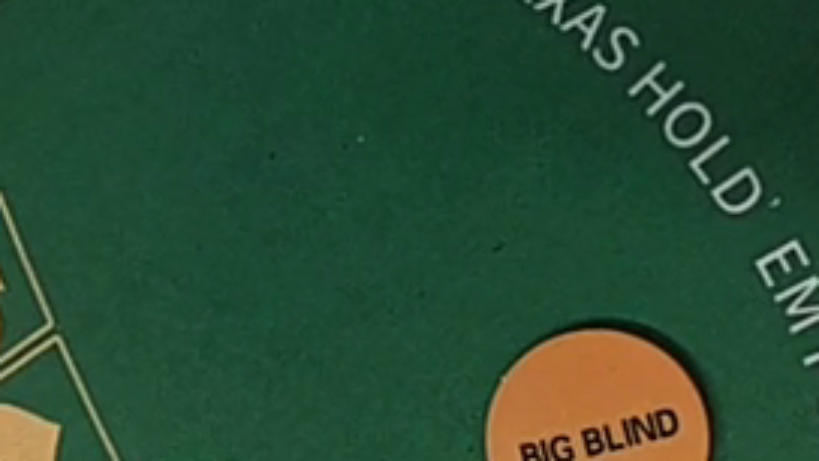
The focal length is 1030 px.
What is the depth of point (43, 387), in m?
0.243
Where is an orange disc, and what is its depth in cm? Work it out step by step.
Position in the image: (597, 417)
Edges: (486, 439), (709, 439)
Apparent size = 709 - 486 = 223 px
True size ≈ 4.8 cm
Distance = focal length · true size / apparent size = 1030 · 4.8 / 223 = 22.2 cm
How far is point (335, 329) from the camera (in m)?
0.231
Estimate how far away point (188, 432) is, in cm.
23.2
